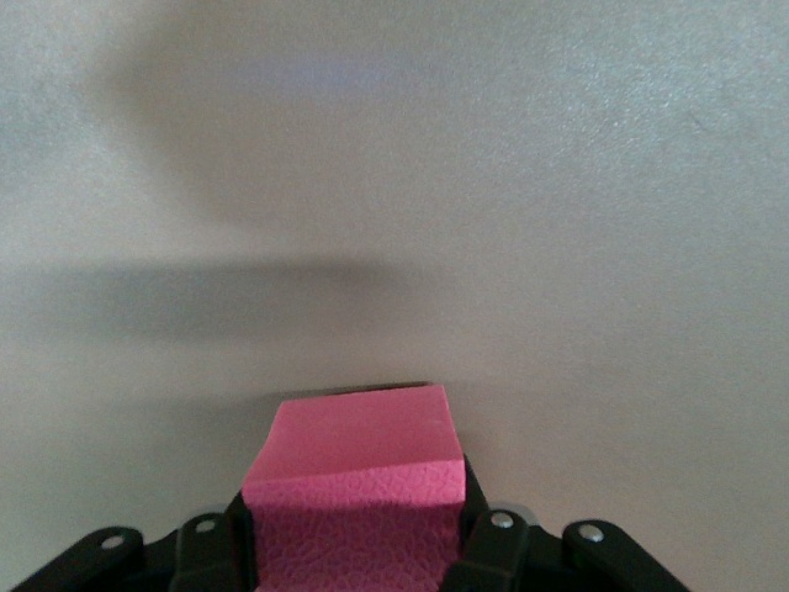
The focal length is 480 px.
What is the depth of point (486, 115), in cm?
16.4
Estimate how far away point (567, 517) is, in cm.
19.4
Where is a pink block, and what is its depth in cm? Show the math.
Location: (354, 486)
Edges: (242, 489), (464, 489)
Apparent size = 464 - 242 = 222 px
Physical size ≈ 5.7 cm
Distance = focal length × physical size / apparent size = 480 × 5.7 / 222 = 12.3 cm
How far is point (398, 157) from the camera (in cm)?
17.0
